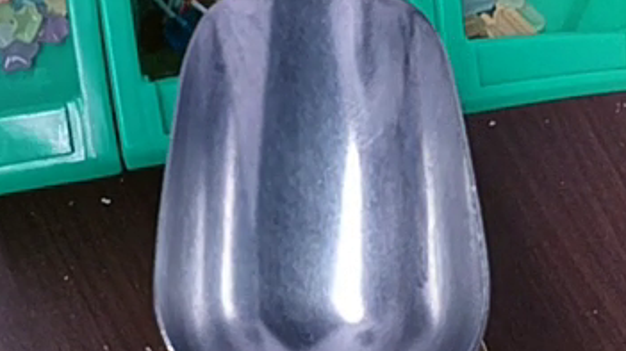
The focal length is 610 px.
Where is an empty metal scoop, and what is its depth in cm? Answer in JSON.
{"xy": [323, 205], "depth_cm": 12.3}
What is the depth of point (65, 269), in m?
0.302
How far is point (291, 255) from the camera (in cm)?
11.8
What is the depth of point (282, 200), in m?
0.123
